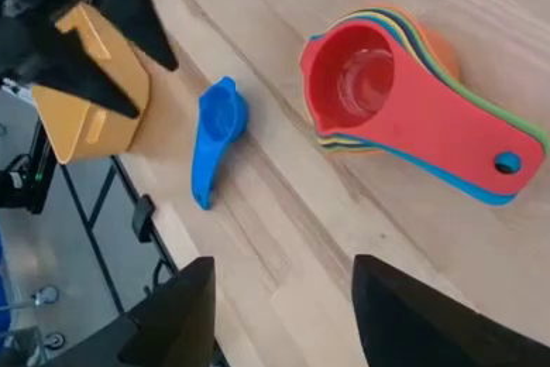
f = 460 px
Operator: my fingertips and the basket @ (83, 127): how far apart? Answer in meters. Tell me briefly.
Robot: The basket @ (83, 127) sits 0.433 meters from the gripper's fingertips.
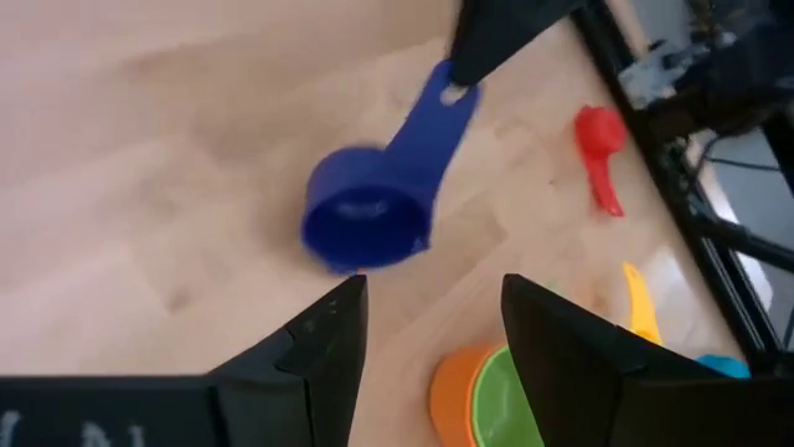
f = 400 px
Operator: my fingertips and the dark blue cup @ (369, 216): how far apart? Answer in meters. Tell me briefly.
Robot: The dark blue cup @ (369, 216) sits 0.156 meters from the gripper's fingertips.
